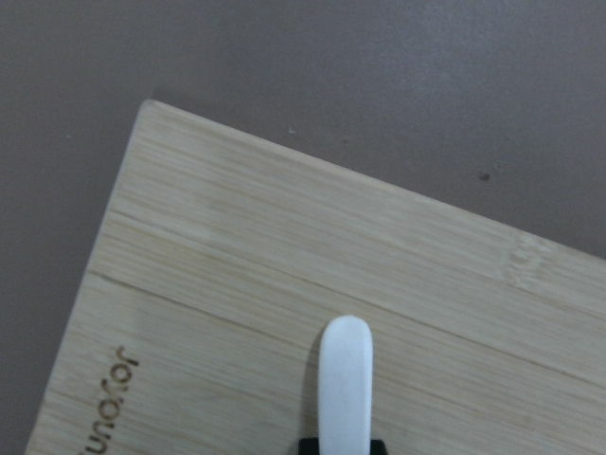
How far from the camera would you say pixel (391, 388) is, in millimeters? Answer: approx. 149 millimeters
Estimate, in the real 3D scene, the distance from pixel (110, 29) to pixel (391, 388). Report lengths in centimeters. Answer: approx. 17 centimeters
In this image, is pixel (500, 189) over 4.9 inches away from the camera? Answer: yes
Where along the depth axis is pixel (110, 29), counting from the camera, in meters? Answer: approx. 0.16 meters
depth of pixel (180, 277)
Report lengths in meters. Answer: approx. 0.15 meters
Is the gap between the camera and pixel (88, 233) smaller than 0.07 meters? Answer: no
